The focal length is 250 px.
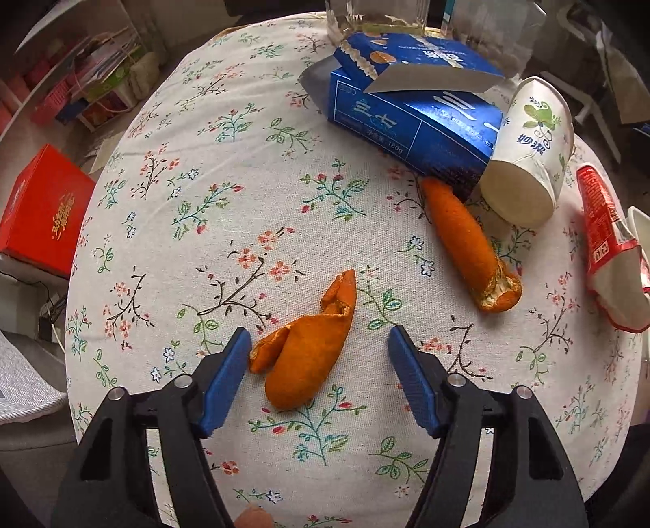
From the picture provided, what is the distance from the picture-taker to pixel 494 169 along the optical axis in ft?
0.325

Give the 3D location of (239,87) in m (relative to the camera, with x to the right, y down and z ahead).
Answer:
(-0.074, -0.167, 0.177)

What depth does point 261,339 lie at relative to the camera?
0.393 ft

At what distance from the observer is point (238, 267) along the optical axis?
0.430 ft

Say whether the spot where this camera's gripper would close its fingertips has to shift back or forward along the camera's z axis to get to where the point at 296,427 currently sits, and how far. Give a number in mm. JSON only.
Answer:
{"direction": "back", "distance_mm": 24}

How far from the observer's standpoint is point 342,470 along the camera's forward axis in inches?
3.85

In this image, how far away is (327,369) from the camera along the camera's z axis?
102mm

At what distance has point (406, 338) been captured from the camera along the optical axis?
0.333 ft

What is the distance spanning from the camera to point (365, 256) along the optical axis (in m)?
0.128

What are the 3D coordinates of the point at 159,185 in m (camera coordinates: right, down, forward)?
(-0.121, -0.063, 0.154)

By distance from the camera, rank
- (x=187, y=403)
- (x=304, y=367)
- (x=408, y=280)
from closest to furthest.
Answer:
(x=187, y=403), (x=304, y=367), (x=408, y=280)

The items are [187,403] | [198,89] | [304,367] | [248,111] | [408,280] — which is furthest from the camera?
[198,89]

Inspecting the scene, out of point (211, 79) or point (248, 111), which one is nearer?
point (248, 111)

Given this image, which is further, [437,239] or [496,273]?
[437,239]

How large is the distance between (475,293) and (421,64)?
0.127m

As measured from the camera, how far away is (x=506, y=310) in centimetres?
10.3

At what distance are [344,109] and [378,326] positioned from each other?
13.2cm

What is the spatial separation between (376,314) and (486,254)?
65 millimetres

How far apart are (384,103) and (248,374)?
6.38 inches

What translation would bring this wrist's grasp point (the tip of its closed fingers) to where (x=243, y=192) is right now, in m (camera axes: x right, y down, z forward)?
(-0.047, -0.082, 0.013)

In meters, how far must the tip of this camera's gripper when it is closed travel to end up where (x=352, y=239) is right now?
0.053

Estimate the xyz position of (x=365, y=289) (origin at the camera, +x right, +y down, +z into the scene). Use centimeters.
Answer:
(2.2, 1.0, 12.4)

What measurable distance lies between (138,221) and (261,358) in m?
0.137

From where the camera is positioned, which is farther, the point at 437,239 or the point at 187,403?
the point at 437,239

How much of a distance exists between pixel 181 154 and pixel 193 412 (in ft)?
0.594

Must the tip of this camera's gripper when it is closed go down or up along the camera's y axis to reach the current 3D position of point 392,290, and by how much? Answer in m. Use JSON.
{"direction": "up", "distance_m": 0.024}

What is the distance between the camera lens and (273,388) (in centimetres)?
9.9
